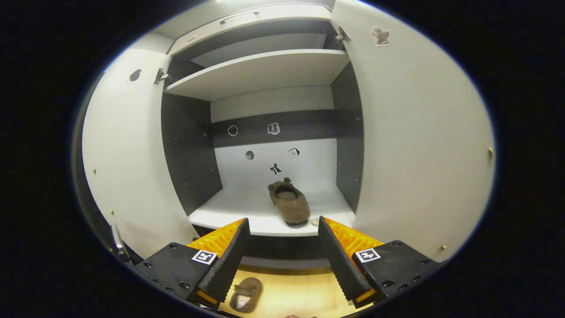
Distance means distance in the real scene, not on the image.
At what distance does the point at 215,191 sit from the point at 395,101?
63.0 centimetres

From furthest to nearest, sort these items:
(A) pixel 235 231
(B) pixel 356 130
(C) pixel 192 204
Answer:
(C) pixel 192 204 > (B) pixel 356 130 > (A) pixel 235 231

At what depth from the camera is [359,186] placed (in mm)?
294

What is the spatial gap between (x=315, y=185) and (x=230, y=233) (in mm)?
465

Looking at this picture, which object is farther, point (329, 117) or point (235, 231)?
point (329, 117)

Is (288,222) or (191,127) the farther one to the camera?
(191,127)

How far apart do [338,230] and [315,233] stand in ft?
0.694

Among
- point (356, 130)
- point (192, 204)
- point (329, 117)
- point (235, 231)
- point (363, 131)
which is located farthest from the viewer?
point (329, 117)

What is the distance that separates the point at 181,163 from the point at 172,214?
0.179m

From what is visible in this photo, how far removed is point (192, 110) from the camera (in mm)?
393

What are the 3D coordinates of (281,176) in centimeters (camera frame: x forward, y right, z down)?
(54.5, -0.9, 6.5)

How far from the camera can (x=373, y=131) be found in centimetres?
20.3

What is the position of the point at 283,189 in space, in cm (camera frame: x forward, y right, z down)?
(39.3, 0.0, 8.9)

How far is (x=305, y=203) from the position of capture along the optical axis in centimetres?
31.9

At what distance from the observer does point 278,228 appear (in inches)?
12.13

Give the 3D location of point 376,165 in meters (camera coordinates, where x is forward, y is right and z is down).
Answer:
(0.199, 0.155, 0.007)

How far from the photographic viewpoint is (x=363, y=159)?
25.9cm

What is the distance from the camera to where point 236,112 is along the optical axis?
1.645 ft

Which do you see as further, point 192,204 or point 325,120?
point 325,120

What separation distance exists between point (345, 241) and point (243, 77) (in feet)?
1.465

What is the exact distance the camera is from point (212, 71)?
0.246m

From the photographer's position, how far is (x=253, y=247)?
42.6 centimetres

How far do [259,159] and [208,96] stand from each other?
348 mm
